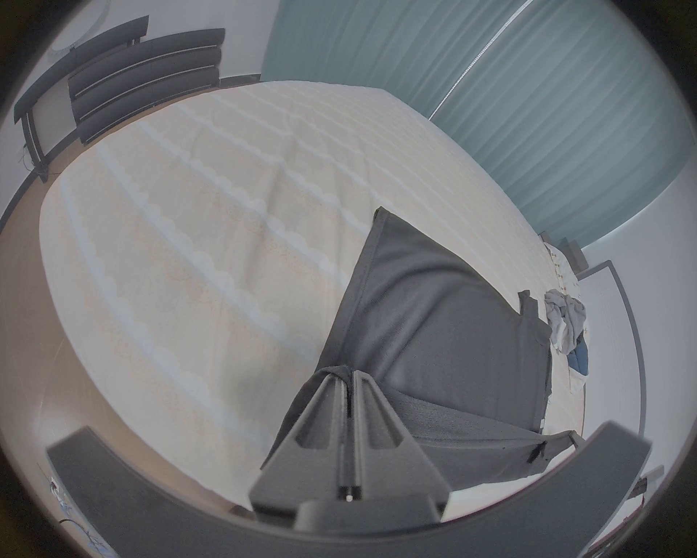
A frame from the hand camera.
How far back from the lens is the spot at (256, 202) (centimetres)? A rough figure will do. Approximately 18 cm
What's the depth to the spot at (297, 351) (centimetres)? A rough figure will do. Approximately 15 cm
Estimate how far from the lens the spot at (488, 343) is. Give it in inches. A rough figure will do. Approximately 9 in
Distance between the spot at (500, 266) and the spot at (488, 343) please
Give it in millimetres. Approximately 231 mm
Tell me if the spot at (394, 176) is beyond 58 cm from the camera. No
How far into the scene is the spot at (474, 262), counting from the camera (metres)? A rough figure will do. Approximately 0.32 m
